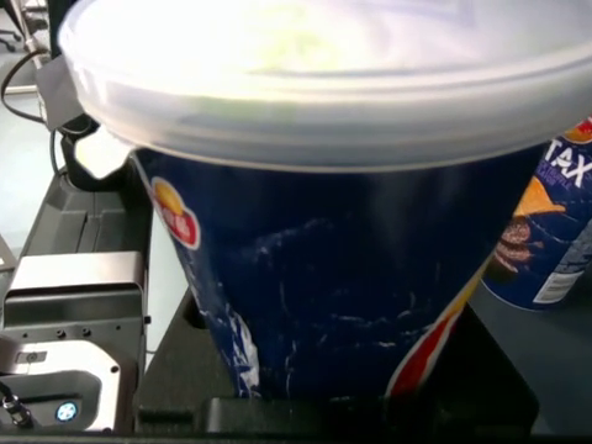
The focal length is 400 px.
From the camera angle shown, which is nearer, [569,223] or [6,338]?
[569,223]

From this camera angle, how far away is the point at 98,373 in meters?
0.384

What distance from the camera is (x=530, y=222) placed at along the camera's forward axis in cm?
29.2

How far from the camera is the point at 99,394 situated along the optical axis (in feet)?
1.228

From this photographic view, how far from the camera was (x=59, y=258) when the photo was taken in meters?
0.463

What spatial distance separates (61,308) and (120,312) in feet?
0.204

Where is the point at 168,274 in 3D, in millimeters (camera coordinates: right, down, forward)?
(-163, 67, 508)

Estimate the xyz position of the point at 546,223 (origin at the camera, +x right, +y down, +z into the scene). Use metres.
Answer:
(0.173, 0.001, 0.286)

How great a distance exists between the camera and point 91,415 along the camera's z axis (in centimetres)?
36.3

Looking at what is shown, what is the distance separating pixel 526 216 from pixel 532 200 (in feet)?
0.048

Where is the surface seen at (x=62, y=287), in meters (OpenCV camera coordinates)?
(-0.259, 0.073, 0.434)

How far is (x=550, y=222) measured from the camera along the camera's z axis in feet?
0.931

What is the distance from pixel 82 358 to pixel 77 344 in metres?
0.017

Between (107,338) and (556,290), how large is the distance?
42.1 centimetres

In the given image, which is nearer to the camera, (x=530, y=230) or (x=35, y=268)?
(x=530, y=230)

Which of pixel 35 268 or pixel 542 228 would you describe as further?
pixel 35 268

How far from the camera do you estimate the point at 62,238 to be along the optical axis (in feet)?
1.612

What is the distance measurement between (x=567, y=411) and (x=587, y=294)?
0.112 meters

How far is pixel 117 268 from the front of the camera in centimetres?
46.2

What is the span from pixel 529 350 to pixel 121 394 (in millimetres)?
351

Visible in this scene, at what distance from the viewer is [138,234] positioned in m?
0.510
